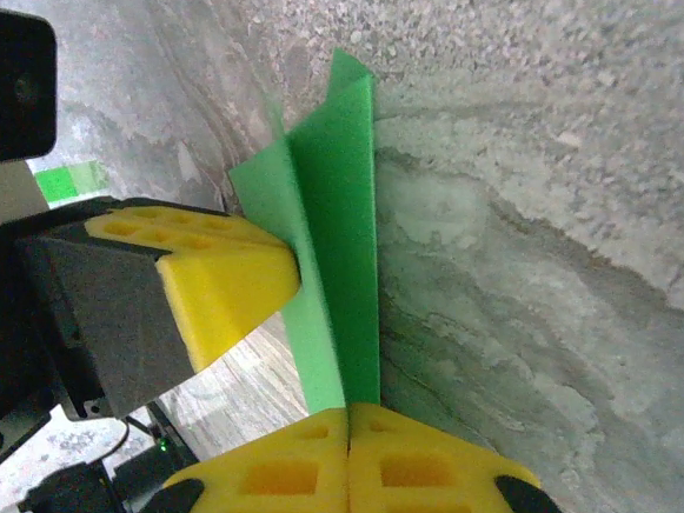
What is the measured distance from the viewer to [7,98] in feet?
0.44

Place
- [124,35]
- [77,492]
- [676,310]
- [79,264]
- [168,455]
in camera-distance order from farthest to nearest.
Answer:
[168,455] > [77,492] > [124,35] > [79,264] > [676,310]

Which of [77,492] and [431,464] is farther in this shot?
[77,492]

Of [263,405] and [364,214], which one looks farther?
[263,405]

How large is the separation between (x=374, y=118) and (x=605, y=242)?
0.05 m

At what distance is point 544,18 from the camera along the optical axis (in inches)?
2.49

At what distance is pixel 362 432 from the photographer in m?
0.08

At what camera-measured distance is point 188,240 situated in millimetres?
136

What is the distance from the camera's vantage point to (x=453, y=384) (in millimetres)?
106

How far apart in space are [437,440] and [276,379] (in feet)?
0.43

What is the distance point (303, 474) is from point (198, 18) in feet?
0.44

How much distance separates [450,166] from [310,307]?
73 millimetres

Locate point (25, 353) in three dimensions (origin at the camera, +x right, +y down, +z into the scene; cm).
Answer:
(-9.4, 2.9, 13.6)

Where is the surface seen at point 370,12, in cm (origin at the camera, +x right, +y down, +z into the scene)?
(0.5, -4.7, 8.7)

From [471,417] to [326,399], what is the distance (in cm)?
6.1

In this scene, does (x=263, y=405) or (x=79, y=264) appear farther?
(x=263, y=405)

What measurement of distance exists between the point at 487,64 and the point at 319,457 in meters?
0.07

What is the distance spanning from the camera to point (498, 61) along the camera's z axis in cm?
7.1

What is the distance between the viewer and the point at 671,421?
6.9cm

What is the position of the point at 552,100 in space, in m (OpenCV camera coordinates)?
(0.031, -0.023, 0.066)

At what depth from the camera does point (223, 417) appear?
0.30m

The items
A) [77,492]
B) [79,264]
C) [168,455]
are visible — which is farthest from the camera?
[168,455]

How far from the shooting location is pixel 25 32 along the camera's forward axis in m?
0.14
